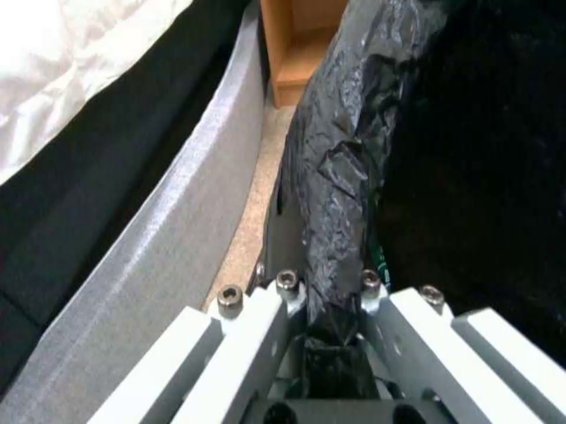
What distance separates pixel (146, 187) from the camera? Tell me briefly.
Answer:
Pixel (146, 187) appears at a camera distance of 444 mm.
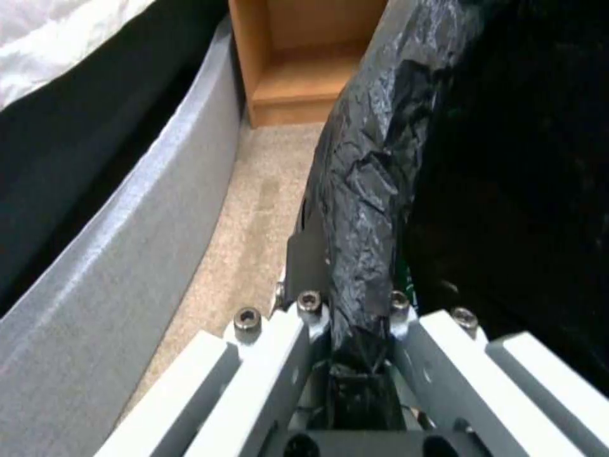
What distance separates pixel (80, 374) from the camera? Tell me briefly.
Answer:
Pixel (80, 374) appears at a camera distance of 383 mm.
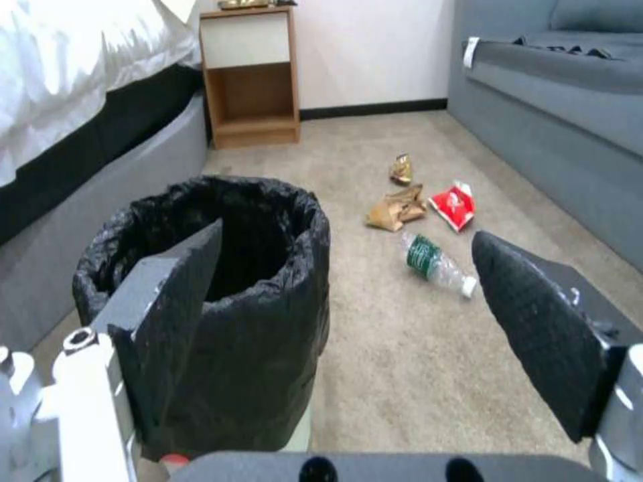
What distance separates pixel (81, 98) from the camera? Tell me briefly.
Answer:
Pixel (81, 98) appears at a camera distance of 679 mm.
